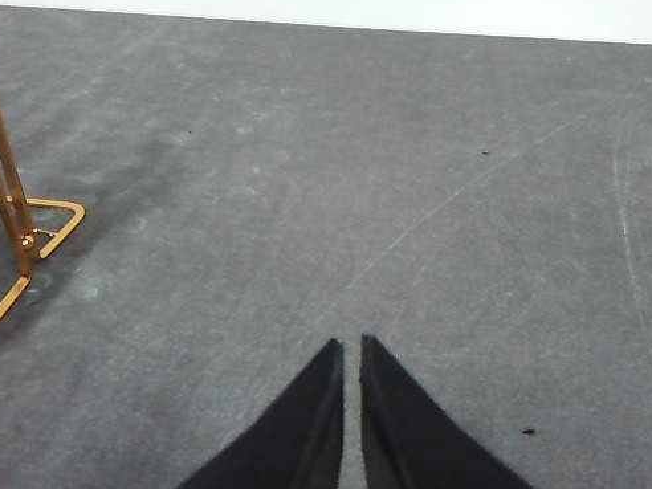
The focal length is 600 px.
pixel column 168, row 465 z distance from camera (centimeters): 23.5
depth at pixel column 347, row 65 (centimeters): 58.5
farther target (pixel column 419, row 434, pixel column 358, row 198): pixel column 358, row 198
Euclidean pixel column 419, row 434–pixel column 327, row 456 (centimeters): 2.0
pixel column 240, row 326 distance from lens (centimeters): 29.5
